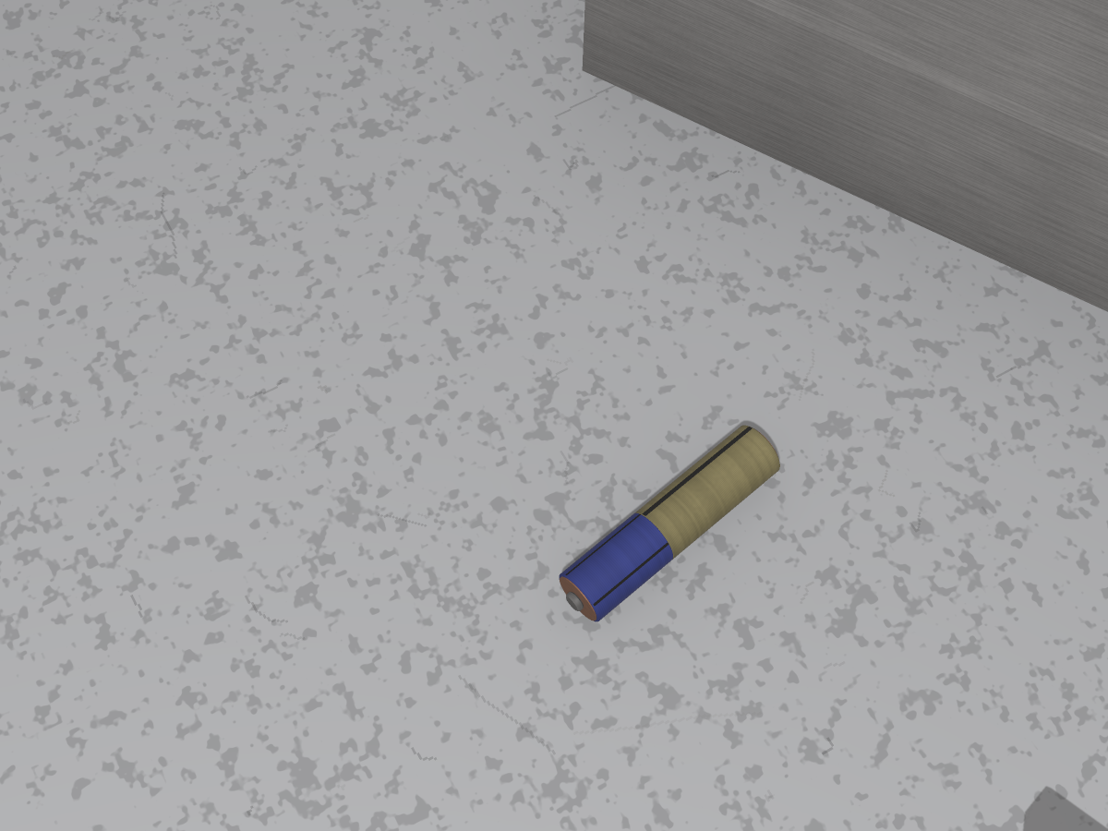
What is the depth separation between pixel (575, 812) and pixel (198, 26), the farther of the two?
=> 71 millimetres
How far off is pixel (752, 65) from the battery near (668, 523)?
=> 90 millimetres
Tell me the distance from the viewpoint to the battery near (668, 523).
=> 274 millimetres
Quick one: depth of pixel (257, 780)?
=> 264 millimetres
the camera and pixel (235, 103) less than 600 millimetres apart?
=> yes
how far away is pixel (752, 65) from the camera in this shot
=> 300 millimetres
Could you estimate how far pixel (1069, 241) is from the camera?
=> 294 millimetres
